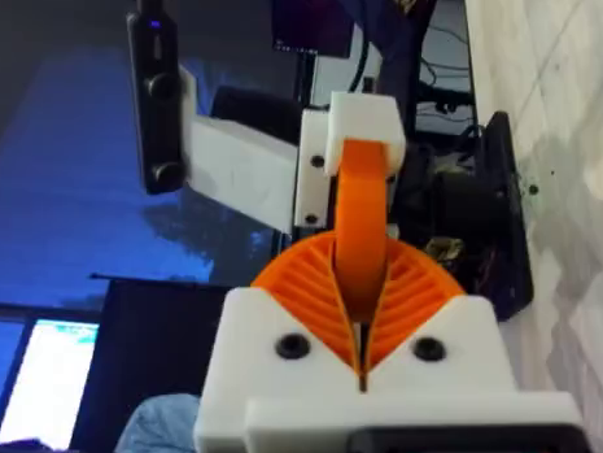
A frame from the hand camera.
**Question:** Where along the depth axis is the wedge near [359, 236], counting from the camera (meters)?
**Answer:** Depth: 0.149 meters.

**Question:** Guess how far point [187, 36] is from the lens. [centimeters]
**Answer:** It's roughly 265.1 centimeters from the lens.

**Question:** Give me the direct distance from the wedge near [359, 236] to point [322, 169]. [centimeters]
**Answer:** Best guess: 12.4 centimeters.

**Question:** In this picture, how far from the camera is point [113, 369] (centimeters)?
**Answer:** 173.7 centimeters.

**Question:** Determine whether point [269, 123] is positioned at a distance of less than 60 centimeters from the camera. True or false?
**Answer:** True.

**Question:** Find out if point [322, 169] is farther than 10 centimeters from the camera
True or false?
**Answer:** True.

